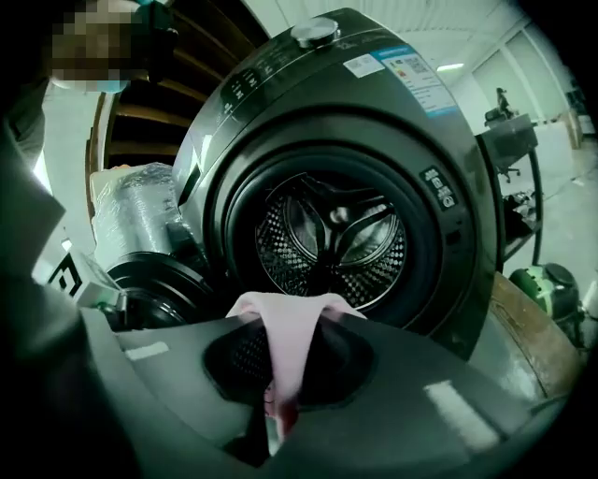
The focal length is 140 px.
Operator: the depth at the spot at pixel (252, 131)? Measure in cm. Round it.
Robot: 16
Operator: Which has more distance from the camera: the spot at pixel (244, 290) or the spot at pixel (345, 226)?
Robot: spot at pixel (345, 226)
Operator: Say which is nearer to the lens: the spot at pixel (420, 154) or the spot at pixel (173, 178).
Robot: spot at pixel (420, 154)
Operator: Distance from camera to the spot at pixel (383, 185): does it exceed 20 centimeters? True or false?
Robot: False
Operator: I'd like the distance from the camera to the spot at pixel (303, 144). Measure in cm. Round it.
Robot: 15
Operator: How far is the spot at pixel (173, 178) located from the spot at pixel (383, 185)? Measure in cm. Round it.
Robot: 45
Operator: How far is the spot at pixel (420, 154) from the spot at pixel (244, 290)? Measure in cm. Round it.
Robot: 38
